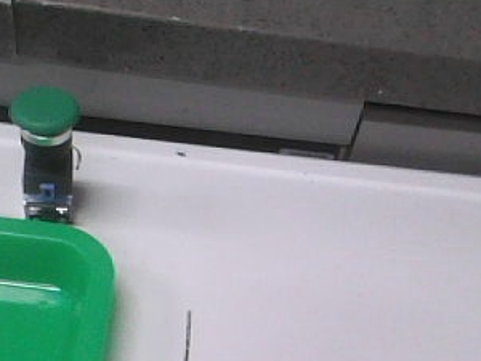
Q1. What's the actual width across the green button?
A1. 37 millimetres

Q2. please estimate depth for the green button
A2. 437 millimetres

